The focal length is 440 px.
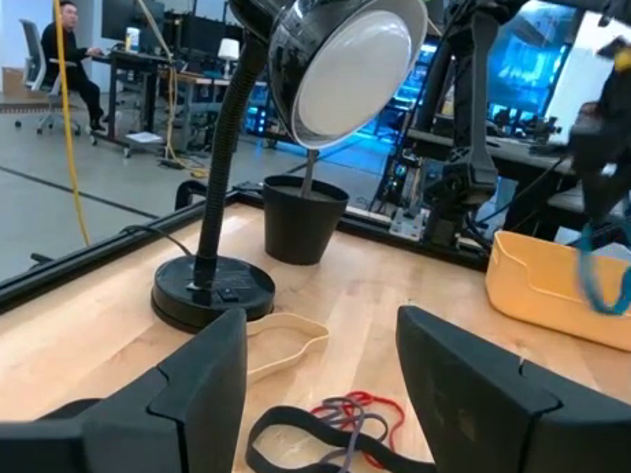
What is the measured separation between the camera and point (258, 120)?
17.566ft

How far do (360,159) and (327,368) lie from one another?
460.7 cm

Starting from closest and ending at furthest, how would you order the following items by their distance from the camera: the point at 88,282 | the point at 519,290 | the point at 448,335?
the point at 448,335 < the point at 88,282 < the point at 519,290

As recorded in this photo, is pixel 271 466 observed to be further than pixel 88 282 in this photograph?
No

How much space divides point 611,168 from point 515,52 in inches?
142.13

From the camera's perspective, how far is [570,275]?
0.68 meters

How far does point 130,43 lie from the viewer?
4.10m

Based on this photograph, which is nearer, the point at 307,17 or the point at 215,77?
the point at 307,17

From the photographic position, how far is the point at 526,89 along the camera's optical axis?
12.155 ft

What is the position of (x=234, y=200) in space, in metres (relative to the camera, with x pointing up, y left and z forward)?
(0.065, 0.147, 0.794)

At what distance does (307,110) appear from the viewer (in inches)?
12.22

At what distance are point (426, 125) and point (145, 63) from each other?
12.145ft

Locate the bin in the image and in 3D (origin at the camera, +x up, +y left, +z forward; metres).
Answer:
[548, 297], at (-0.075, -0.284, 0.566)

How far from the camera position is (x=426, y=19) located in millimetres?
318

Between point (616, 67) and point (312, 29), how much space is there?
0.41 meters

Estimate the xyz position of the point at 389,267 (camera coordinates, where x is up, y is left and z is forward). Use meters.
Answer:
(-0.046, -0.108, 0.671)

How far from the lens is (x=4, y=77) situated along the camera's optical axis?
4829mm

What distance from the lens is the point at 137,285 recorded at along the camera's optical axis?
46.0 centimetres
